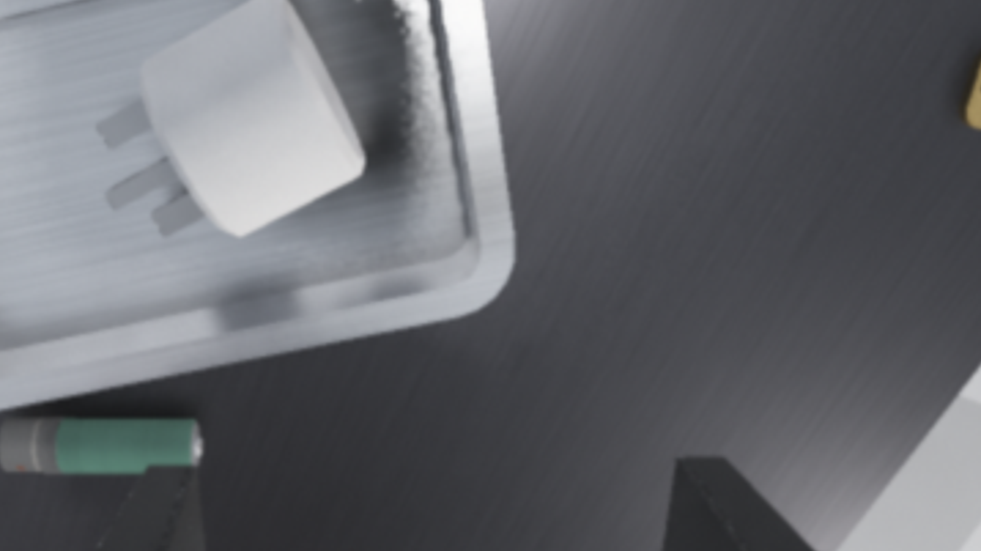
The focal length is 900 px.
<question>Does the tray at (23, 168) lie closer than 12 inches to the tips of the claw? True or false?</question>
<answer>true</answer>
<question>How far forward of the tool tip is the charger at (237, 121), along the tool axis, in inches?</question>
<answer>about 2.8 inches</answer>
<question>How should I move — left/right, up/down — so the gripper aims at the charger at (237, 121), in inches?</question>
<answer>left: 1.3 inches, then up: 1.8 inches</answer>
